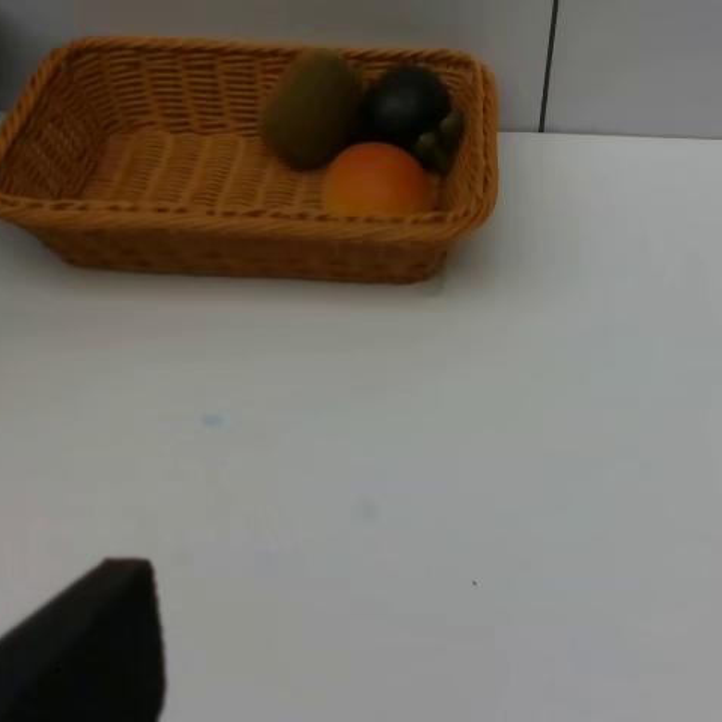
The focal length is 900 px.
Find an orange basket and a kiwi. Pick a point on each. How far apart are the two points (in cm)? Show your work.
Orange basket: at (127, 157), depth ≈ 70.2 cm
Kiwi: at (312, 113), depth ≈ 65.4 cm
Gap in the image plane ≈ 15.0 cm
Depth gap = 70.2 − 65.4 = 4.8 cm
Total distance = √(gap in the image plane² + depth gap²) = √(15.0² + 4.8²) = 15.7 cm
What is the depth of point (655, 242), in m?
0.642
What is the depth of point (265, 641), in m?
0.433
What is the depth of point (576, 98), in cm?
72.3
